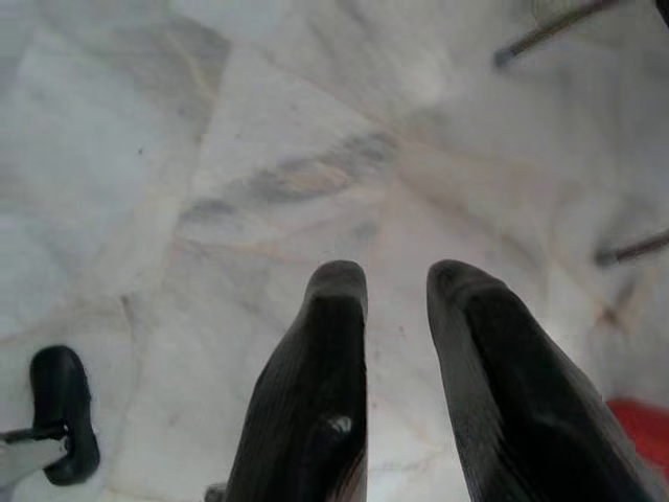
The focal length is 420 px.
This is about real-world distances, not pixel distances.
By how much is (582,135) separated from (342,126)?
518 millimetres

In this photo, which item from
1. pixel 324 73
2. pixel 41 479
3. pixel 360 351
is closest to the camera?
pixel 360 351

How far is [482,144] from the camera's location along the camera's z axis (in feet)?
2.671

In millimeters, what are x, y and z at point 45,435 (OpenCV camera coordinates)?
(-381, 249, 559)

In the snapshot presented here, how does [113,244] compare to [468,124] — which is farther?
[468,124]

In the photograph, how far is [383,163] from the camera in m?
0.739

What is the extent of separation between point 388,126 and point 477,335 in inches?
28.67

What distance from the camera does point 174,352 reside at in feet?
2.129

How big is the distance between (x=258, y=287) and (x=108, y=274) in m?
0.233

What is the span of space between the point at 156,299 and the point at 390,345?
379 mm

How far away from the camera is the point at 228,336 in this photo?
0.663 m

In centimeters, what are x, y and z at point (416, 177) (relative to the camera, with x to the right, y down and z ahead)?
(14.7, -12.4, 74.8)

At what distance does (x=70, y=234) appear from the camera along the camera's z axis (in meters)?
0.661

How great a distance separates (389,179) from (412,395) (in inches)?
14.28

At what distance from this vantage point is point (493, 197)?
31.32 inches

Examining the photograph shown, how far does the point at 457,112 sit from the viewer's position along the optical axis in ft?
2.650

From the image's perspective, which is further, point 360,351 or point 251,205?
point 251,205

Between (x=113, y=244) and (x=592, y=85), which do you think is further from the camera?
(x=592, y=85)

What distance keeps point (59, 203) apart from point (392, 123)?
568 mm

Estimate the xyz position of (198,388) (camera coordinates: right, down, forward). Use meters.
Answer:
(-0.206, 0.215, 0.642)

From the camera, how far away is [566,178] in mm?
850

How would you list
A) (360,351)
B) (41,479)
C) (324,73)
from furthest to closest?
1. (324,73)
2. (41,479)
3. (360,351)

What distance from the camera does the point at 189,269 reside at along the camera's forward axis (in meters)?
0.671
